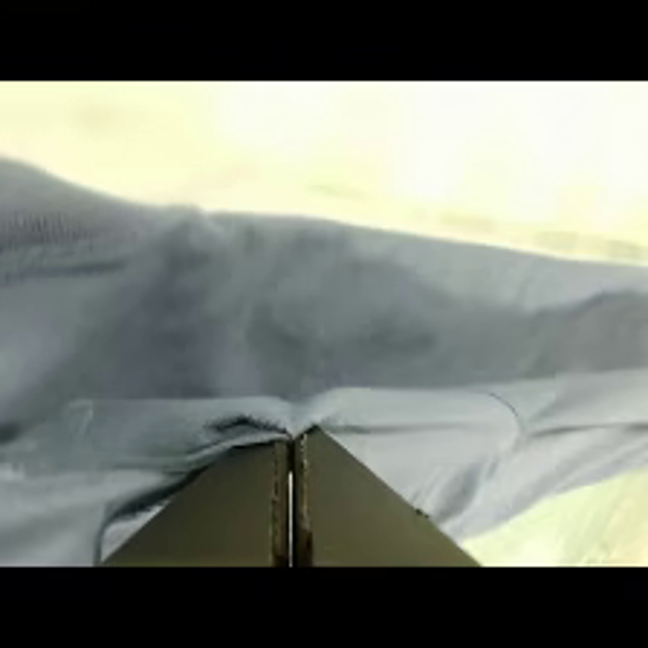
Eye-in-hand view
the spot at pixel 229,148 z distance from camera ... 21.0 centimeters.
depth to the spot at pixel 322,102 ... 22.3 centimeters.
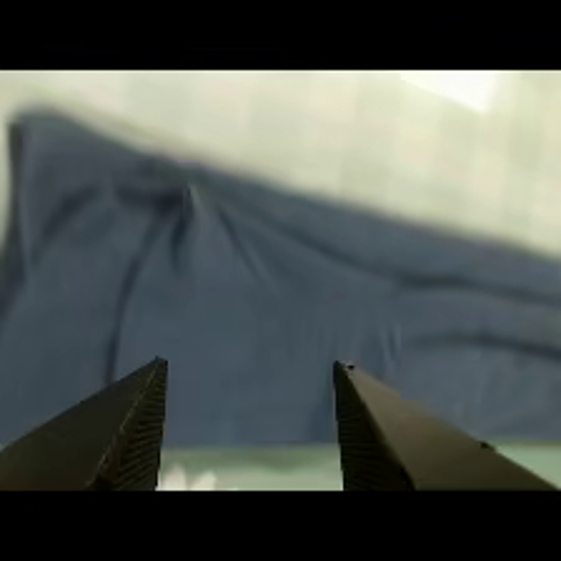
the spot at pixel 384,286 z distance from camera ... 41.5 centimeters.
depth to the spot at pixel 41,179 ... 31.0 centimeters.
